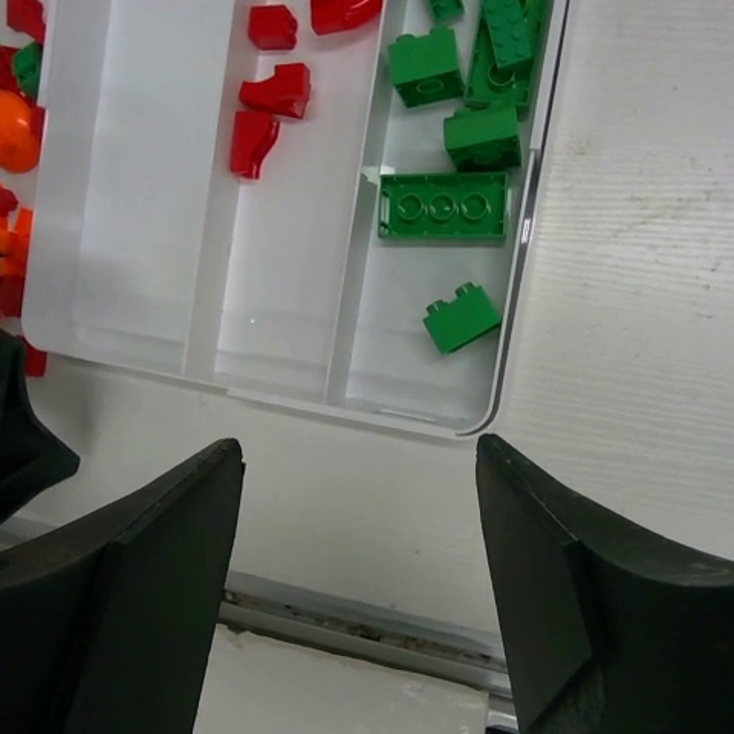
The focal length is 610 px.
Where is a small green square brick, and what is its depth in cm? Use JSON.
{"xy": [479, 136], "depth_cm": 26.0}
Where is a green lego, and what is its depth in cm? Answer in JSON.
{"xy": [459, 321], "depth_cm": 27.9}
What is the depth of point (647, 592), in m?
0.054
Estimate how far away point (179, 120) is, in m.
0.345
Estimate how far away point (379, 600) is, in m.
0.331
